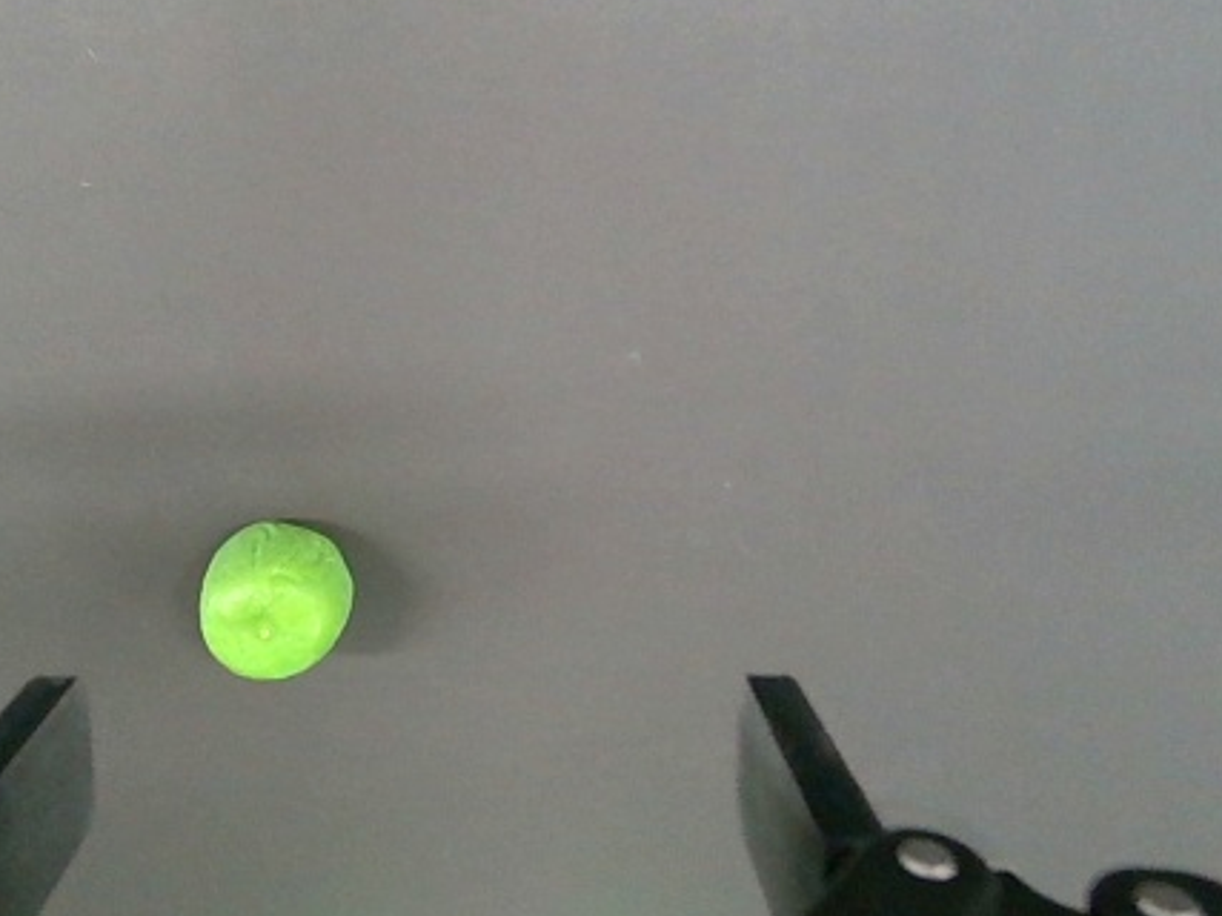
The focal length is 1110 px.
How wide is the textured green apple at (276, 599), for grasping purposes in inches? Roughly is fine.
3 inches.
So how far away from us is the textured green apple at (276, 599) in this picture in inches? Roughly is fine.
21 inches.
